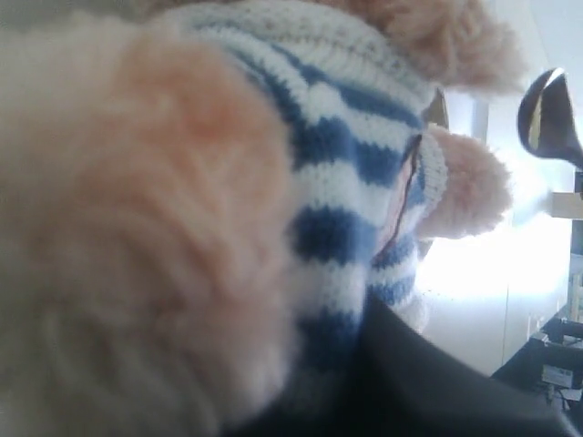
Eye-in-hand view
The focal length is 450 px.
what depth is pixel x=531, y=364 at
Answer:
44.3 in.
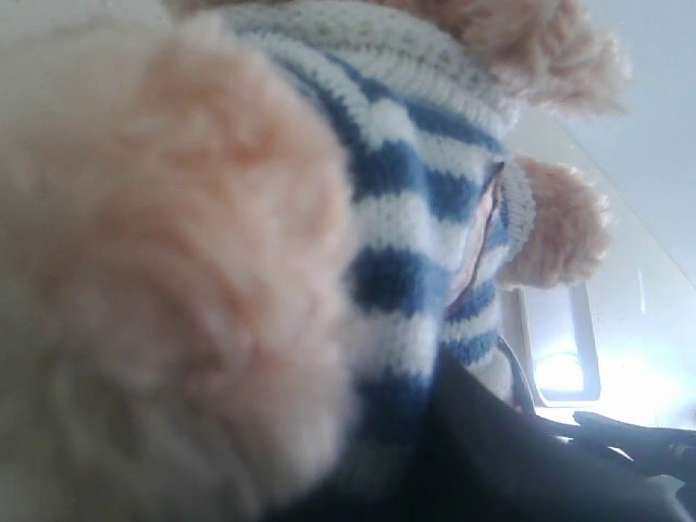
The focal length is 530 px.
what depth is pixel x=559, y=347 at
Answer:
22.9 in.
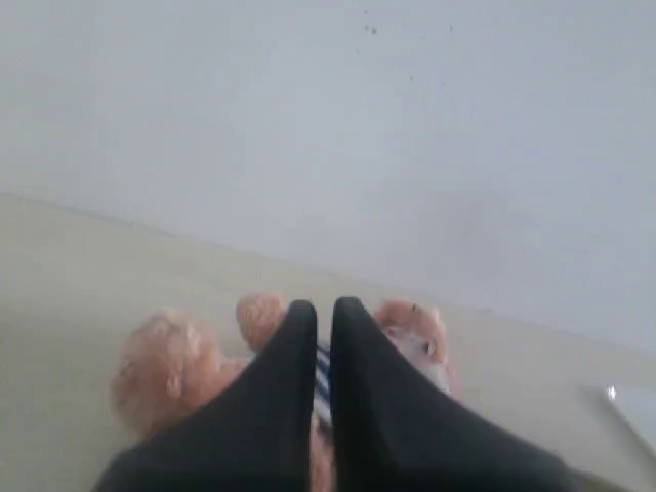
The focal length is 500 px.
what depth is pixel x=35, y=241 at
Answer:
22.4 in.
